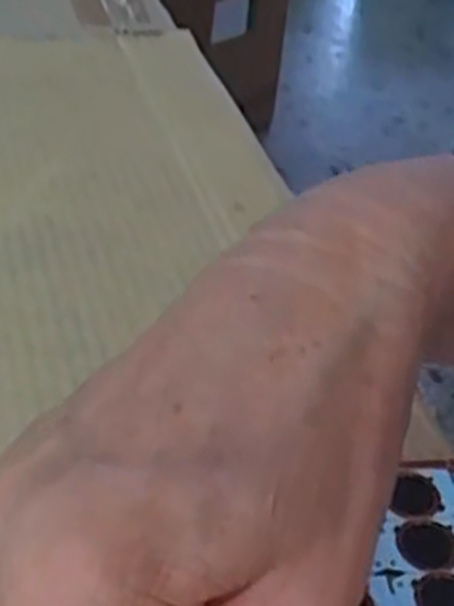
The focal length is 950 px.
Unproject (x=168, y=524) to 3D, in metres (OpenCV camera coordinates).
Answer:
(-0.010, 0.037, 0.160)

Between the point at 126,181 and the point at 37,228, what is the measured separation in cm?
5.0

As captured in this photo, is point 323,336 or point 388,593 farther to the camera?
point 388,593

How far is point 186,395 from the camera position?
17.3 centimetres

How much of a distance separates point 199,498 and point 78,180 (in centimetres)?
27.7

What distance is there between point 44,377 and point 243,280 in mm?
149

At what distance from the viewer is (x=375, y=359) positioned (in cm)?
17.7

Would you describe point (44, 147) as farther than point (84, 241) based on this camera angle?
Yes

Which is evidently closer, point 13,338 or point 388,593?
point 388,593

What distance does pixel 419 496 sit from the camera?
0.287 m

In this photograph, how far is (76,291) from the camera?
0.356 meters

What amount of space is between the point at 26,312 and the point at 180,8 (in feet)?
5.213

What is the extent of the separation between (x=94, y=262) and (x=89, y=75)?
169 millimetres

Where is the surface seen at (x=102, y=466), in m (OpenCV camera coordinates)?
(-0.022, 0.028, 0.166)

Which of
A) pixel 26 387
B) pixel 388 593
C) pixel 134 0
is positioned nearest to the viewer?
pixel 388 593

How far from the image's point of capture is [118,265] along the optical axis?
1.218ft

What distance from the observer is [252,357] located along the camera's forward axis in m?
0.175

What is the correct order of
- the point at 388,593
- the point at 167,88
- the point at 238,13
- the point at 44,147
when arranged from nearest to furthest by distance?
the point at 388,593 → the point at 44,147 → the point at 167,88 → the point at 238,13

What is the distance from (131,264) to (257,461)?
8.49 inches

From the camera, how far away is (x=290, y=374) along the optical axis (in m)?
0.172

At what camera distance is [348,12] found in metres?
2.791

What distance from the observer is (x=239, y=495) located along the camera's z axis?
16.4 centimetres

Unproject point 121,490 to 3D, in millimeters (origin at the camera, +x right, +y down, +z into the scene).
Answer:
(-18, 32, 162)
